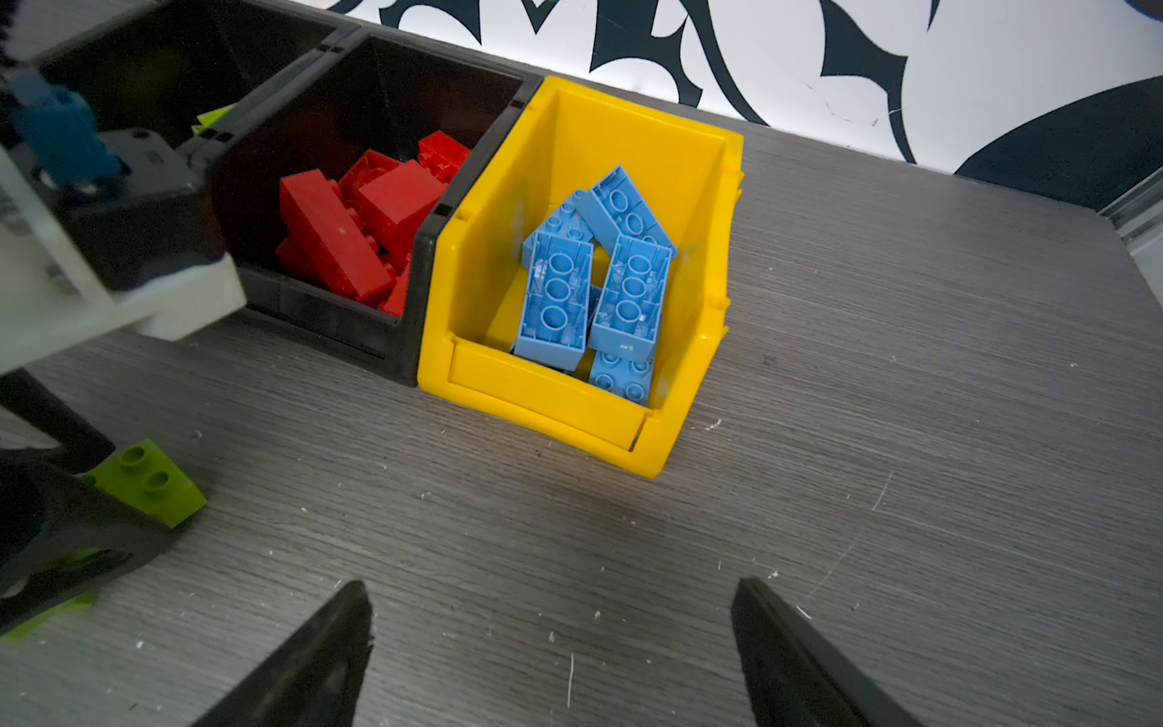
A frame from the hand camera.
To end up at the blue brick at (624, 331), should the red lego at (442, 155) be nudged left or right? right
In the camera image, is the red lego at (442, 155) up or down from the blue brick at (624, 331)? up
Is the blue brick at (624, 331) too wide to fit in the gripper, which opens to 6 centimeters? no
In the image, to move the yellow container at (579, 132) to the blue brick at (624, 331), is the direction down or up? down
Is the yellow container at (579, 132) over 5 centimeters wide? yes
Horizontally in the photo, is the path from the black bin at (394, 86) to the blue brick at (624, 331) to the right or to the left? right
To get the black bin at (394, 86) over to the yellow container at (579, 132), would it have to go right or left in the image? right
with the blue brick at (624, 331) as reference, is the black bin at (394, 86) up or down in the image up
